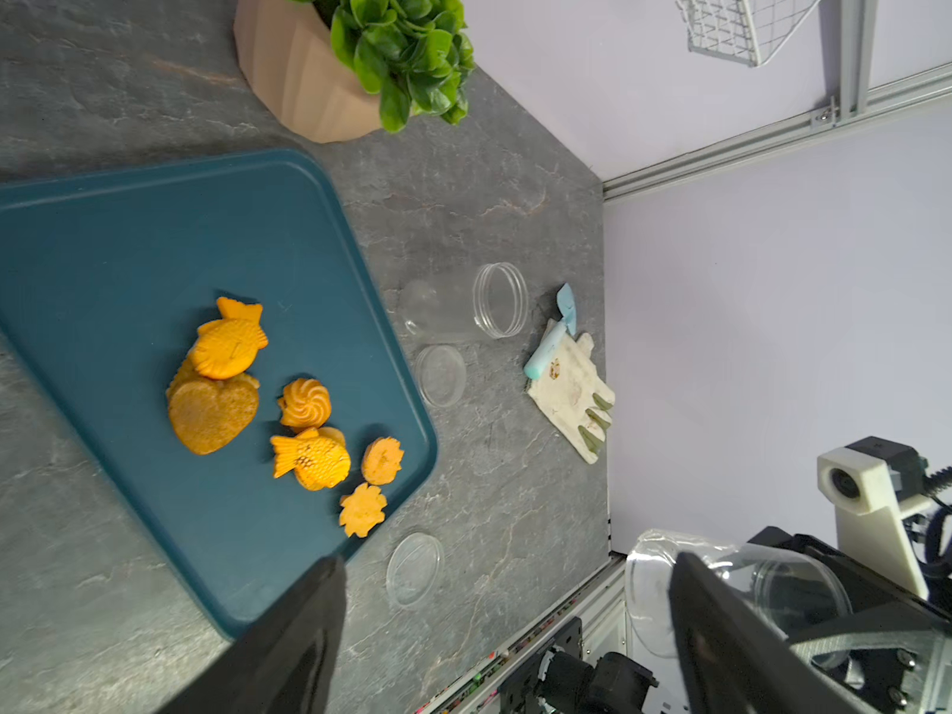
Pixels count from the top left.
Of the gripper's left or right sides in the wrist camera view, which one lacks the heart?
right
Would turning the camera right reduce the error in centring the heart?
no
